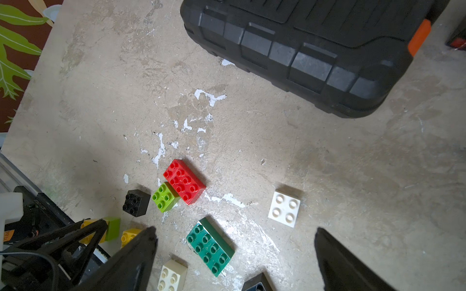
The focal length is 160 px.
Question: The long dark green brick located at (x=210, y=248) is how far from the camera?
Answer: 21.9 centimeters

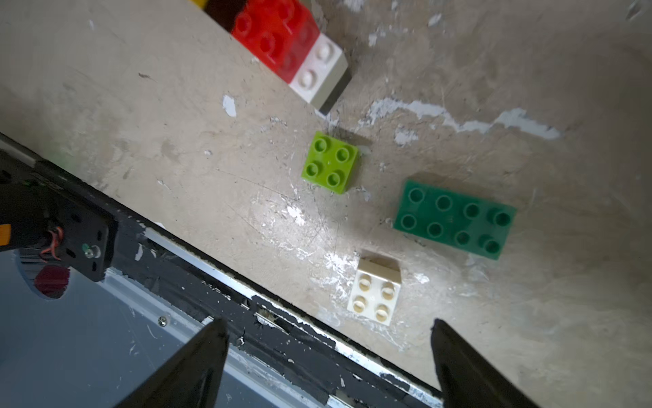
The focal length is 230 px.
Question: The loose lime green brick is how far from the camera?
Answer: 15.5 centimeters

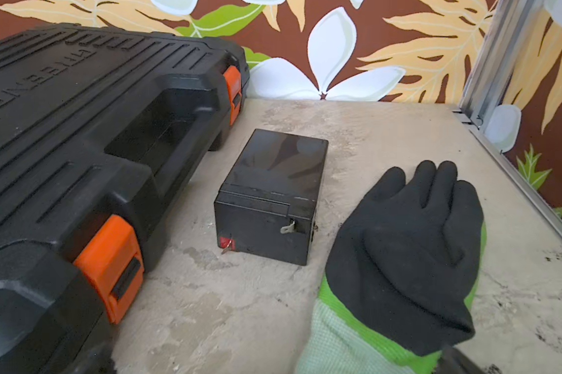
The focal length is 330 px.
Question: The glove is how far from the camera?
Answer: 22.9 centimeters

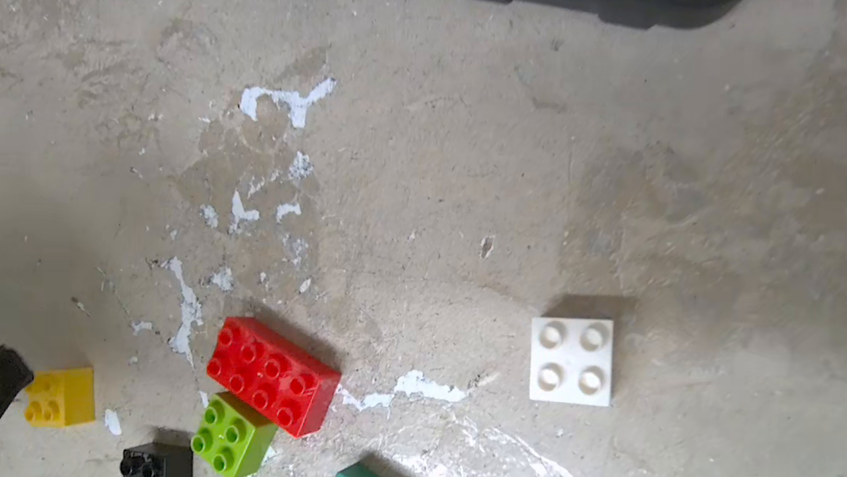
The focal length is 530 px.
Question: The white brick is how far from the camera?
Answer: 21.1 centimeters

